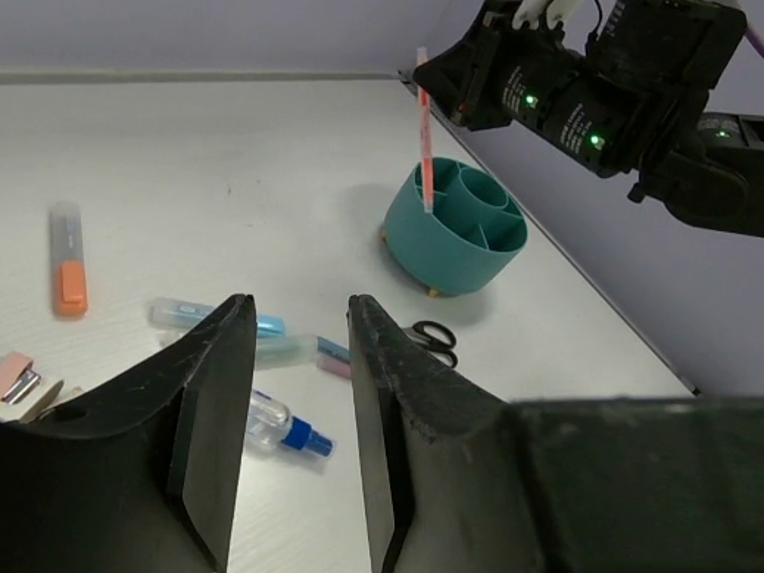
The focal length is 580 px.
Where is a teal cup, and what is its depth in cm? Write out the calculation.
Pixel: (454, 240)
Endpoints: (407, 182), (498, 273)
Apparent span = √((498 − 407)² + (273 − 182)²) = 129 px
True span ≈ 14.2 cm
Distance = focal length × true span ÷ apparent span = 580 × 14.2 ÷ 129 = 63.8 cm
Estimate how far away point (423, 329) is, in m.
0.610
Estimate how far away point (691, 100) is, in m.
0.341
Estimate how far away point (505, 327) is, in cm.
67.3
